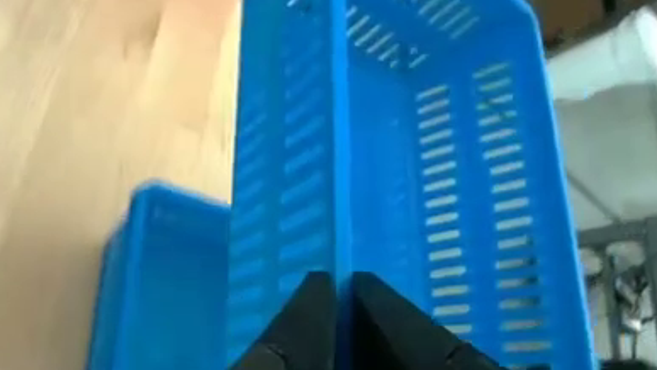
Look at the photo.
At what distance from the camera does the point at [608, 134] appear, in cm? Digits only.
366.1
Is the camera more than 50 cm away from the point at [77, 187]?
no
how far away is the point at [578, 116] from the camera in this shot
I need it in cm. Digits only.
335.6
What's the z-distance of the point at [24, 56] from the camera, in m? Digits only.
0.285
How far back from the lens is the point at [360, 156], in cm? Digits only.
20.2
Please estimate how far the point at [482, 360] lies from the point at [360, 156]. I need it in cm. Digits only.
13.6
